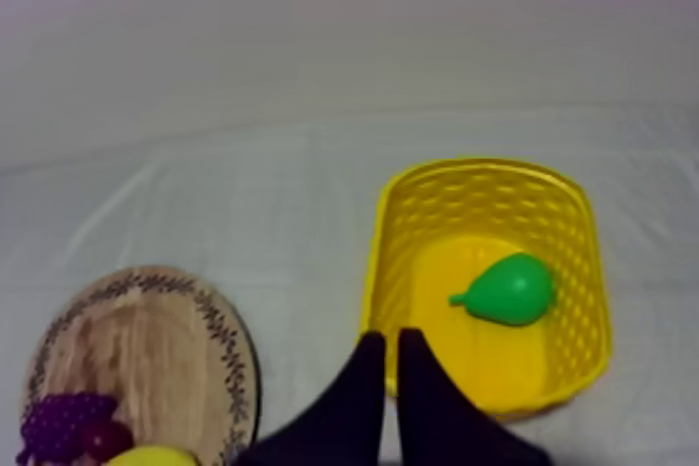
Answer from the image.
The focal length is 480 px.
With respect to the green pear, the round wooden board seen at <146, 345> is positioned to the left in the frame.
Since the yellow basket seen at <470, 211> won't move, the round wooden board seen at <146, 345> must go to the right in the image to meet it.
For the yellow basket seen at <470, 211> versus the green pear in the camera frame, the vertical direction is up.
The vertical direction in the picture that takes the yellow basket seen at <470, 211> to the round wooden board seen at <146, 345> is down.
